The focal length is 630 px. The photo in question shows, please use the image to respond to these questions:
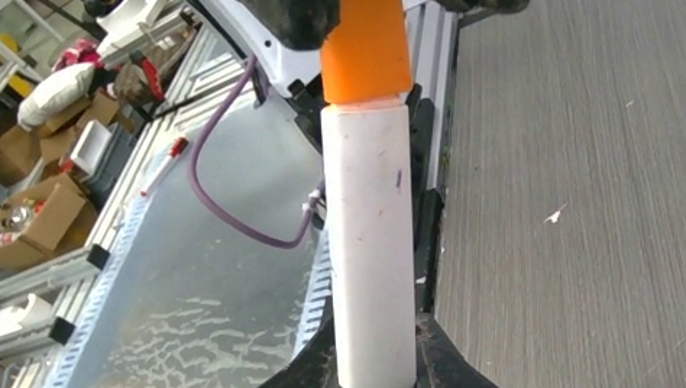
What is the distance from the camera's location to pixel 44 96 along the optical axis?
3.496 m

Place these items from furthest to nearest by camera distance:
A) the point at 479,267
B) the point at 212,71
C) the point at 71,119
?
the point at 71,119 → the point at 212,71 → the point at 479,267

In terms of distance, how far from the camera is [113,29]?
4.859ft

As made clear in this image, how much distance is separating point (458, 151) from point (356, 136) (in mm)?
514

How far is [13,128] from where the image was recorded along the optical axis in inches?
159.12

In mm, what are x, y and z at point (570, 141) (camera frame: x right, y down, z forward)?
(193, -45, 520)

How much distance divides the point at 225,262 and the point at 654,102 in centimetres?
46.0

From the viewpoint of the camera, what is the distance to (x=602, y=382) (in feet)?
1.211

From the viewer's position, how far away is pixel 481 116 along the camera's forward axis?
2.012 feet

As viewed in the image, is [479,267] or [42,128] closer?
[479,267]

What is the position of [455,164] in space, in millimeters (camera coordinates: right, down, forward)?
(107, -27, 590)

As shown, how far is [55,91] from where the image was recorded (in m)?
3.480

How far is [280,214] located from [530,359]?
0.363m

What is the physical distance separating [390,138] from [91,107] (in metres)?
3.755

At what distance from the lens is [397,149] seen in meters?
0.099

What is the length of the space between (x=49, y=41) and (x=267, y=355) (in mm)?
4642

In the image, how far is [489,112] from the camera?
2.006ft

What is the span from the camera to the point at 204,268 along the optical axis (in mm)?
716

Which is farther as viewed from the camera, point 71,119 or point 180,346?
point 71,119

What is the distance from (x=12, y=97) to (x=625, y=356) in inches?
182.74

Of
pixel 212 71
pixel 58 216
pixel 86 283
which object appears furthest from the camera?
pixel 58 216

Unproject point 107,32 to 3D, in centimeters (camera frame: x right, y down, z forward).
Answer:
(-53.2, -36.6, 150.5)

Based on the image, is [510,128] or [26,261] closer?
[510,128]
